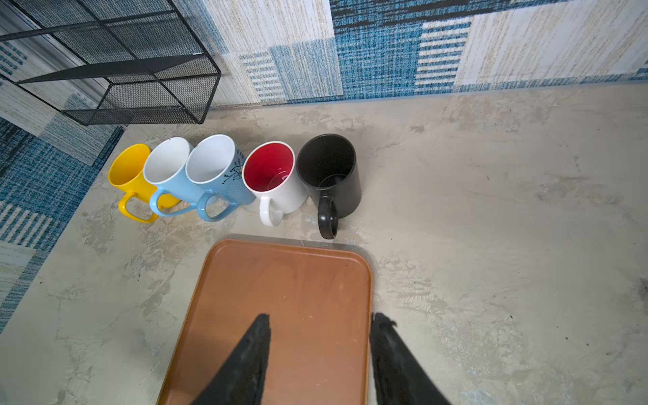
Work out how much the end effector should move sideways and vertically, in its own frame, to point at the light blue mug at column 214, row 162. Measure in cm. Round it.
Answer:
You'd move 17 cm to the left and 3 cm down.
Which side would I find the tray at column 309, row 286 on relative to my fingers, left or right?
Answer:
Hmm, left.
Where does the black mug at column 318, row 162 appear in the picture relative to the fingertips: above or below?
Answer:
In the picture, the black mug at column 318, row 162 is above the fingertips.
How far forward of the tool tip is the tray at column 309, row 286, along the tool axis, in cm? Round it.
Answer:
Something like 18 cm.
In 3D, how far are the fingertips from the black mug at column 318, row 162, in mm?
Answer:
Roughly 275 mm.
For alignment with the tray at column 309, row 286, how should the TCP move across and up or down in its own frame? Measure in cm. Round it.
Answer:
Aligning the claw with the tray at column 309, row 286 in the gripper's own frame takes 1 cm to the left and 16 cm down.
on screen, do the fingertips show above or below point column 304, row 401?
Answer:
In the image, the fingertips are above point column 304, row 401.
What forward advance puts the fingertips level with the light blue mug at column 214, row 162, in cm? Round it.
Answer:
About 31 cm along the axis.
